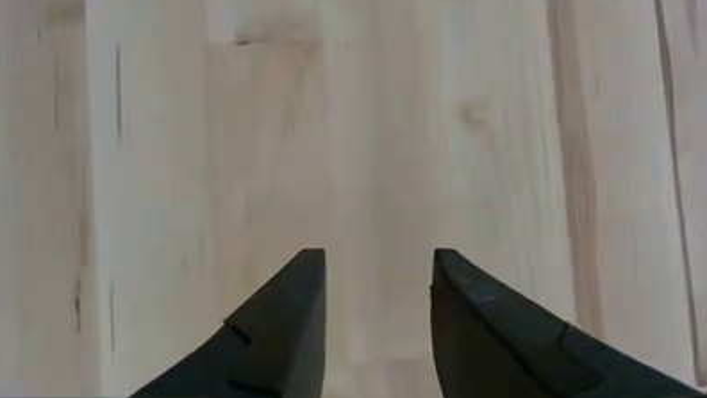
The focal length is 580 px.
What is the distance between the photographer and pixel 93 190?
212 millimetres

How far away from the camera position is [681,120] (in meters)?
0.228

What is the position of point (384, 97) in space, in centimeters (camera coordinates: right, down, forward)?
(1.2, -3.9, 22.1)

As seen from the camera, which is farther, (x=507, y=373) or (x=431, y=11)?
(x=431, y=11)

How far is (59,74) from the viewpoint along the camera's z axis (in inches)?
8.38

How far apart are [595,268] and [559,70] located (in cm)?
7.7

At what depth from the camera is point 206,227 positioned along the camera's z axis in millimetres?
214

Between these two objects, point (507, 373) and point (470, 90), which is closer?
point (507, 373)

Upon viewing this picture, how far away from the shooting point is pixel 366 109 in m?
0.220

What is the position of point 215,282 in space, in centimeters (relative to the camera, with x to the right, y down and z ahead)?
(-5.1, 3.1, 21.4)

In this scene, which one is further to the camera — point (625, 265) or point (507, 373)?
point (625, 265)

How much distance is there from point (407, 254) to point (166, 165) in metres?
0.096

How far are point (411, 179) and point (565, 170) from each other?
59 mm

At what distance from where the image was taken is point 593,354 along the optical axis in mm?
70

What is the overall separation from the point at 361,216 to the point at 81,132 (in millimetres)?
109

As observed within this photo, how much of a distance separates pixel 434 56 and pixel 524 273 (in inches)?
3.50

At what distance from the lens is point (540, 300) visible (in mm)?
221

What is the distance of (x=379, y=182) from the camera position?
0.719 feet

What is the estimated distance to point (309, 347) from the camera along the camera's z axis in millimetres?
76

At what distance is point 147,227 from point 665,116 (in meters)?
0.202

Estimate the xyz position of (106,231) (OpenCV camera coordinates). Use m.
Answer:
(-0.091, 0.012, 0.212)
